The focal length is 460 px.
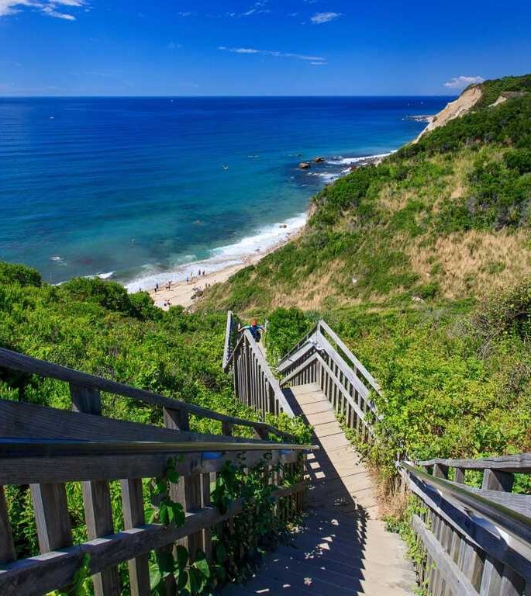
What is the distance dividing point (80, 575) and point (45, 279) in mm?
35092

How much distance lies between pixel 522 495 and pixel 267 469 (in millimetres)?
2452

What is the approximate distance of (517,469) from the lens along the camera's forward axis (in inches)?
82.6

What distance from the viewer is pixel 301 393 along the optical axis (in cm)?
797

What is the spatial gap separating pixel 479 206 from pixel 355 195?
7425 mm

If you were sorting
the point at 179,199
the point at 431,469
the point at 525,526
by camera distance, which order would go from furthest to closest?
the point at 179,199
the point at 431,469
the point at 525,526

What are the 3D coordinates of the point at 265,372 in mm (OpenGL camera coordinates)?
(0, -1148, -7141)

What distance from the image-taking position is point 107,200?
53.2 metres

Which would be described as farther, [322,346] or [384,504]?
[322,346]

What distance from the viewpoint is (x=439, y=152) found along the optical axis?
26906mm

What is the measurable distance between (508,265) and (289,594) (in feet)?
57.4

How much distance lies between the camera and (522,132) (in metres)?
24.1

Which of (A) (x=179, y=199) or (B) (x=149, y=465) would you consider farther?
(A) (x=179, y=199)

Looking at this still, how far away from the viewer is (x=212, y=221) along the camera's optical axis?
153 feet

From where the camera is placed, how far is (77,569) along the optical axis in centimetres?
178

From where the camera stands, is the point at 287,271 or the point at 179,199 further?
the point at 179,199

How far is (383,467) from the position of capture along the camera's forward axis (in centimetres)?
557

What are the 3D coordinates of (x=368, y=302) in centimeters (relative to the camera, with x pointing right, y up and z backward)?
(427, -18, -1908)

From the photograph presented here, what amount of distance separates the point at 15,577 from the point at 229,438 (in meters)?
1.75

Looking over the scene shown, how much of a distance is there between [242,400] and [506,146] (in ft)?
74.7

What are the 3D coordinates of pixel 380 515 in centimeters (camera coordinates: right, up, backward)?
(132, -251, -531)

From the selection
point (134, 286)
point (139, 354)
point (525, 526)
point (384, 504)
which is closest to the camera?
point (525, 526)

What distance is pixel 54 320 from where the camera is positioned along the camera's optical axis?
945 centimetres
